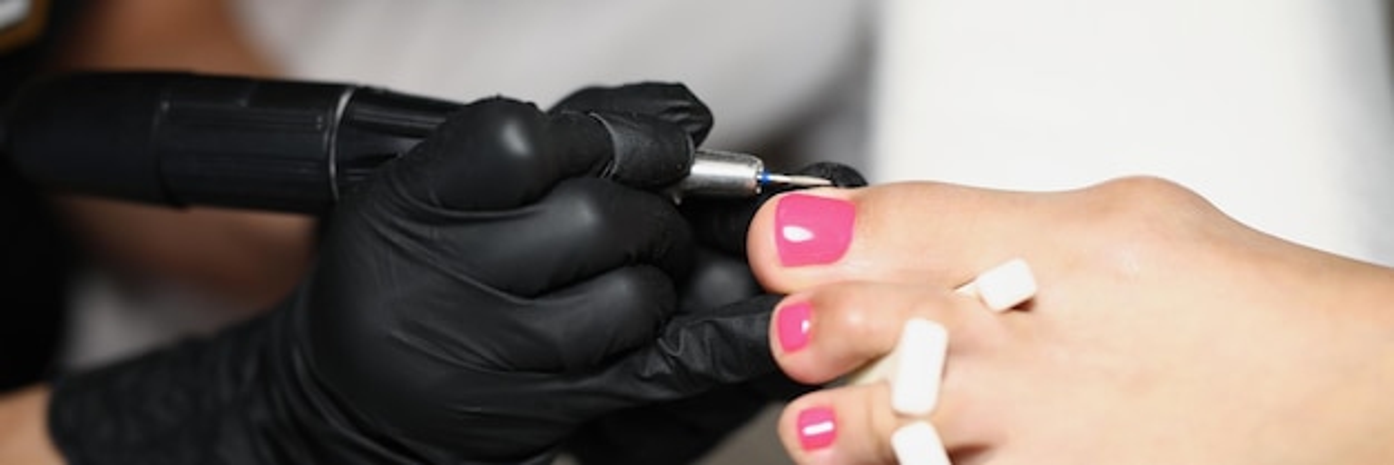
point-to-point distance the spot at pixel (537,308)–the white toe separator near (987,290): 85 millimetres
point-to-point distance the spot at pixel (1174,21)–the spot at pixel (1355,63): 38 millimetres
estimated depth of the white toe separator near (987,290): 368 millimetres
